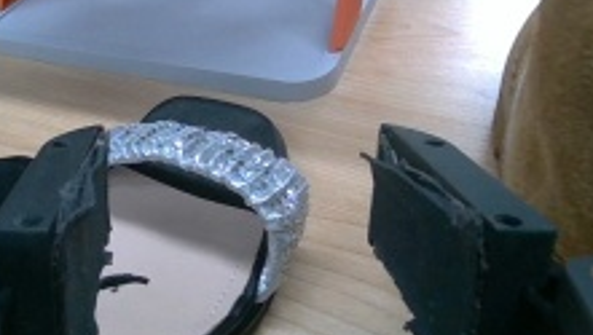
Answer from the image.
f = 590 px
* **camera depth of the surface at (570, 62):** 0.10 m
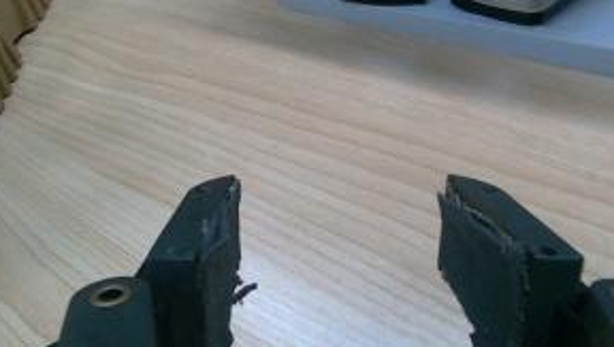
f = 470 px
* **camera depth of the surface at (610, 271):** 0.14 m
